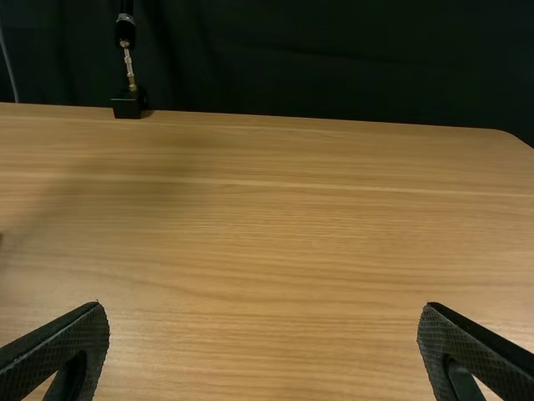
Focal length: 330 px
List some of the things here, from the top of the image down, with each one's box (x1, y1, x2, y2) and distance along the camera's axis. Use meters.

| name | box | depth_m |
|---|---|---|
| black curtain | [0, 0, 534, 145] | 0.618 |
| black metal stand | [111, 0, 147, 119] | 0.550 |

